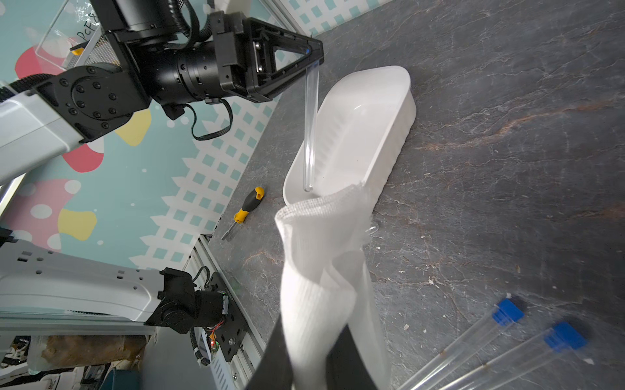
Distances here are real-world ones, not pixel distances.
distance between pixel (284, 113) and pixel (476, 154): 510mm
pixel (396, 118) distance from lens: 287mm
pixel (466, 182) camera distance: 261mm
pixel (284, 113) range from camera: 658mm
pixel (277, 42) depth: 243mm
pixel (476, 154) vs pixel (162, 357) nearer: pixel (476, 154)
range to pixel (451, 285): 234mm
